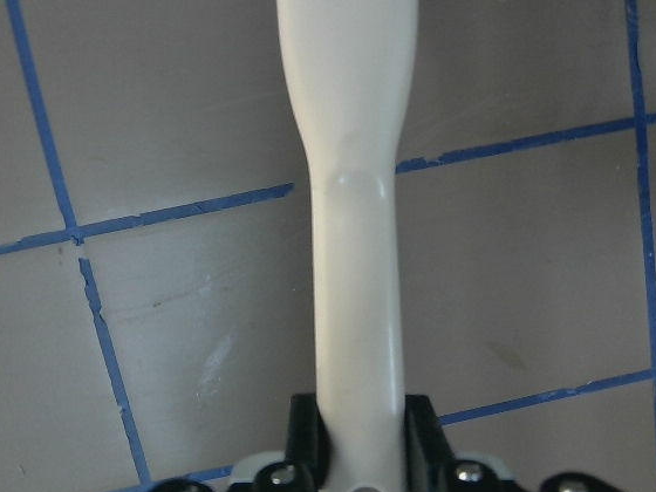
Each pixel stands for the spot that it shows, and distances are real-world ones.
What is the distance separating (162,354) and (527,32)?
406 millimetres

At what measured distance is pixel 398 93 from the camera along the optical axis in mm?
154

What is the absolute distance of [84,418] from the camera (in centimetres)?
47.2

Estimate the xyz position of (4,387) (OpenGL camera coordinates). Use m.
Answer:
(-0.277, -0.121, -0.460)

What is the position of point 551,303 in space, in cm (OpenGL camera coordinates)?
(19.9, -5.2, -48.8)

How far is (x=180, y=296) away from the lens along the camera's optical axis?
1.500ft

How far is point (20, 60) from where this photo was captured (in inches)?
16.06

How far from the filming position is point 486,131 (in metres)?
0.451

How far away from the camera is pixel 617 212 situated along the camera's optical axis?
0.477 meters

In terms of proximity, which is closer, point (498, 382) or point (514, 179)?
point (514, 179)

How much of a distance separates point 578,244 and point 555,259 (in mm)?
23

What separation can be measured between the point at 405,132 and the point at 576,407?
302 millimetres

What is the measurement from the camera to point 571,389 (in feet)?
1.662

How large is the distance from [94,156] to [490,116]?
324 mm

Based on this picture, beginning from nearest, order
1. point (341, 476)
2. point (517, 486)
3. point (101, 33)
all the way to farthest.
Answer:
point (517, 486)
point (341, 476)
point (101, 33)

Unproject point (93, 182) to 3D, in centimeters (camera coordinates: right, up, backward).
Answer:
(-18.9, 5.1, -43.2)

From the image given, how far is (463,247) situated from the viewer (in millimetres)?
469

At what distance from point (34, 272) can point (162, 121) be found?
0.164 metres

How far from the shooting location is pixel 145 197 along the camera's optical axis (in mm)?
438

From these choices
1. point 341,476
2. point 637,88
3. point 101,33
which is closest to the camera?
point 341,476

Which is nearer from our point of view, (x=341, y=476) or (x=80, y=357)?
(x=341, y=476)

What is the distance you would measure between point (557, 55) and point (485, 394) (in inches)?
11.82

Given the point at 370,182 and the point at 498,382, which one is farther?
the point at 498,382
